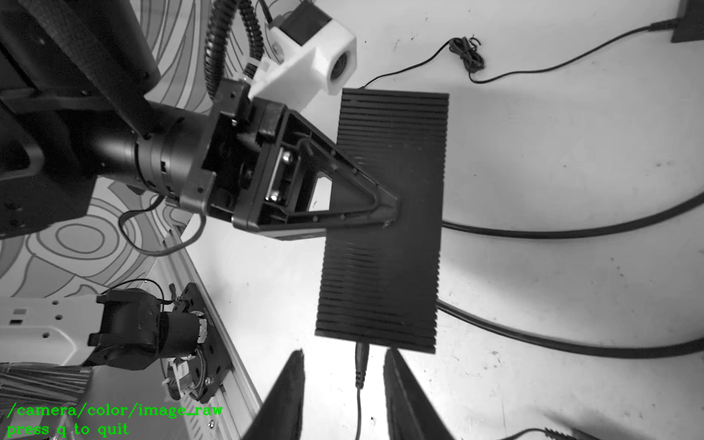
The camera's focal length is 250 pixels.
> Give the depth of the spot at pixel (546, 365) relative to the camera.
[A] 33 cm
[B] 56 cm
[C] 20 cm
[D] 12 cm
C
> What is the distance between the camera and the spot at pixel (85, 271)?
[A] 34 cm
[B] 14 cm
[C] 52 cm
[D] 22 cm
C
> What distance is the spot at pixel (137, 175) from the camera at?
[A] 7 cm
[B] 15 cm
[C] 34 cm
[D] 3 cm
B
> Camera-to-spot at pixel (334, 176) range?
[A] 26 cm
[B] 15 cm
B
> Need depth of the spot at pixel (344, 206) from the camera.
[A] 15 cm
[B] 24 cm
A
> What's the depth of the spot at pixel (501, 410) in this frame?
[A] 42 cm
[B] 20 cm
B
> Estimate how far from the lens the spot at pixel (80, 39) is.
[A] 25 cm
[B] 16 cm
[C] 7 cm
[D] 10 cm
D
